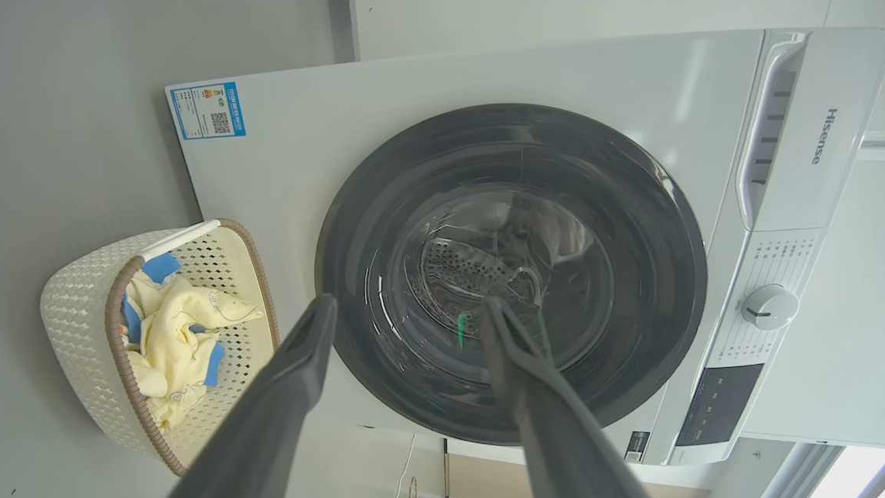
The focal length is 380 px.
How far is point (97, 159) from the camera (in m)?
0.465
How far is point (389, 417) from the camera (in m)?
0.651
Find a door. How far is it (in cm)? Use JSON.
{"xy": [391, 181], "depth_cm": 45.0}
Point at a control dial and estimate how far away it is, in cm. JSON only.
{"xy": [770, 307], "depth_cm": 44.8}
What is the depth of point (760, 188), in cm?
40.8
